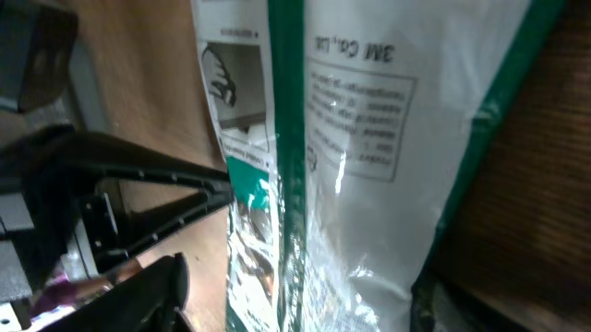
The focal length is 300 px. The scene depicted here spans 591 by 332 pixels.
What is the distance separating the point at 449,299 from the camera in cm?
7.3

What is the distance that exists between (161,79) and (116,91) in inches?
6.07

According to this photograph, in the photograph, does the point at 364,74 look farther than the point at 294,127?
No

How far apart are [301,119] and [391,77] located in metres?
0.037

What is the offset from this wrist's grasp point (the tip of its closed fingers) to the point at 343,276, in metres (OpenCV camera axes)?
(0.016, 0.001, 0.000)

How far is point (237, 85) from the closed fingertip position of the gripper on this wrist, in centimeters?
7.2

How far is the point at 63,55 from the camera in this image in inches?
5.70

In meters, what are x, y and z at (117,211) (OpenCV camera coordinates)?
(-0.097, 0.026, 0.164)

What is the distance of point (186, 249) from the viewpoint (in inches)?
11.76

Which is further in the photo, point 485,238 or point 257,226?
point 257,226

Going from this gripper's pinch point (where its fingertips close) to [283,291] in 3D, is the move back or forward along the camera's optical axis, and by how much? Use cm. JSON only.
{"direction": "forward", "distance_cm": 4.4}

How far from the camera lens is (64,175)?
0.132 meters

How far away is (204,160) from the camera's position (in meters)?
0.200

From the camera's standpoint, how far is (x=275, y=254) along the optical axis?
13.5 cm

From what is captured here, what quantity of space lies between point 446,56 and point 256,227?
0.350ft

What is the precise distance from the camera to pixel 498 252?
7.5cm

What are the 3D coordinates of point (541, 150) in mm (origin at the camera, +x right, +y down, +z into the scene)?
(52, -3, 63)

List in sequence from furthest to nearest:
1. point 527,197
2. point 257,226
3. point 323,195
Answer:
point 257,226 > point 323,195 > point 527,197

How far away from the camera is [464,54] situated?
0.059 metres

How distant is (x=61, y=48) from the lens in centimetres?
14.1

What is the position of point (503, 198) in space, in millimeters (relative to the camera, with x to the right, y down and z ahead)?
(50, 8, 70)

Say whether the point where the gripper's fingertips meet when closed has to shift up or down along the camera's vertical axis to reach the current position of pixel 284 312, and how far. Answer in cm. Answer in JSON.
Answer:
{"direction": "down", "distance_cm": 3.6}

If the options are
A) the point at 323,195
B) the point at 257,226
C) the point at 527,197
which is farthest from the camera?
the point at 257,226

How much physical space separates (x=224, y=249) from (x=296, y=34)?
172 mm

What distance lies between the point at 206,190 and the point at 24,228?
0.079m

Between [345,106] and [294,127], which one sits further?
[294,127]
